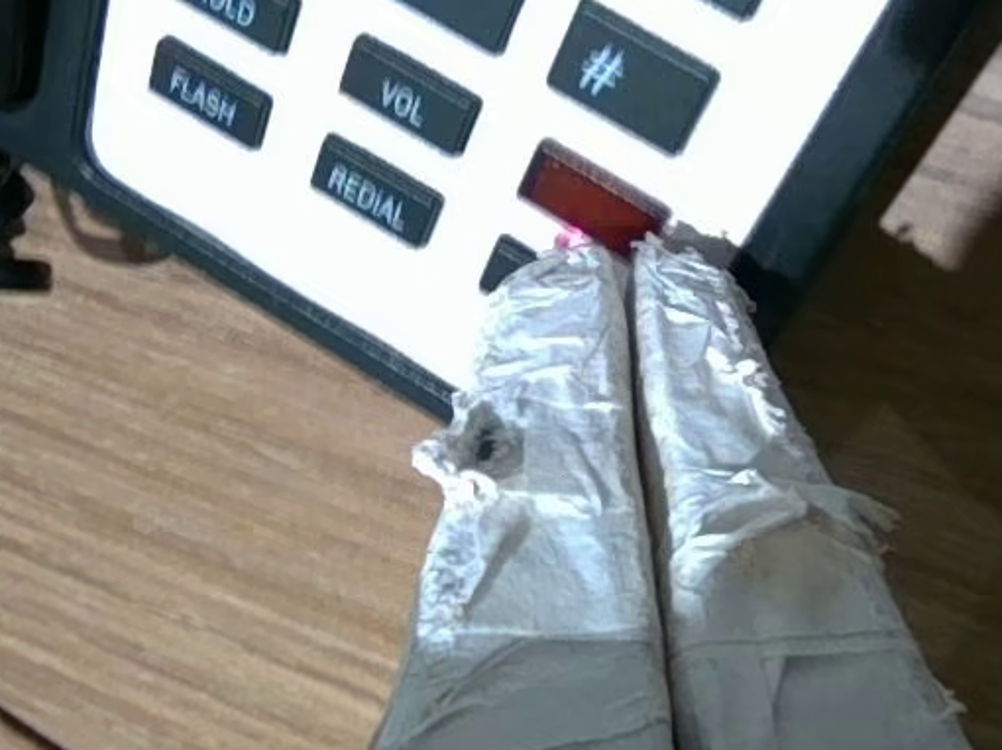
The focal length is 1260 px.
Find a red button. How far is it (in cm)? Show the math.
Pixel: (570, 189)
Edges: (531, 166), (648, 235)
Size in pixels = √((648 - 531)² + (235 - 166)²) = 136 px
True size ≈ 1.4 cm
Distance = focal length × true size / size in pixels = 1260 × 1.4 / 136 = 13.0 cm
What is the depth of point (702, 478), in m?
0.094
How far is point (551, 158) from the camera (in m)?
0.126
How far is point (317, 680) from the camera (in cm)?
20.4
